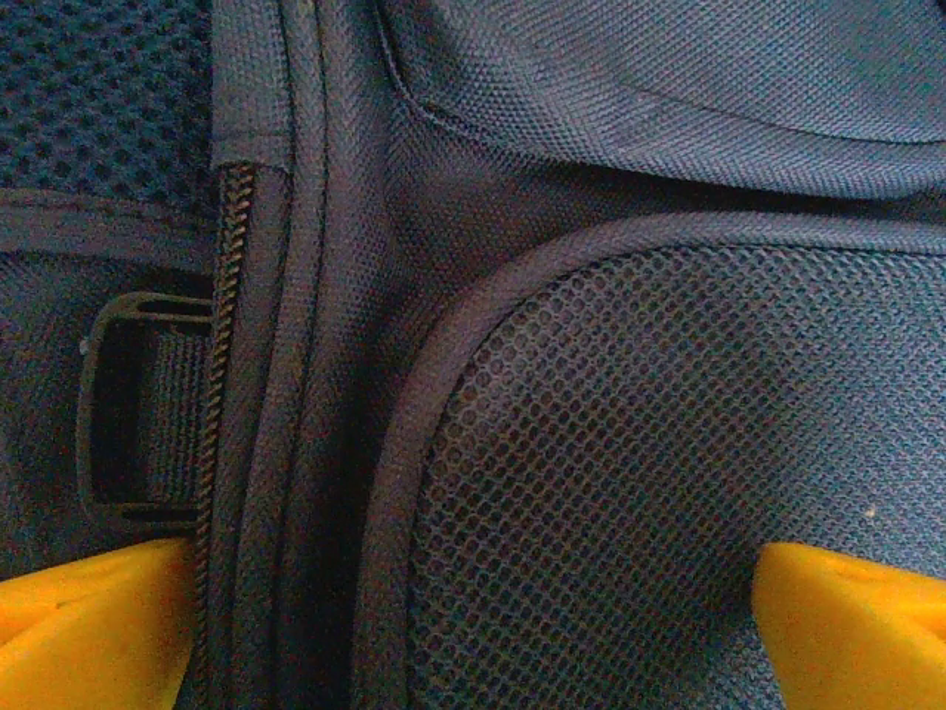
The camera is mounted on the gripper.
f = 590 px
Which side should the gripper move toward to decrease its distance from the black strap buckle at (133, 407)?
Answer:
Left.
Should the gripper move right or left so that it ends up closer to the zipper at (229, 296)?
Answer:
Left.
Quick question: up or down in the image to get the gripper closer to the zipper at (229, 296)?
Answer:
Up.
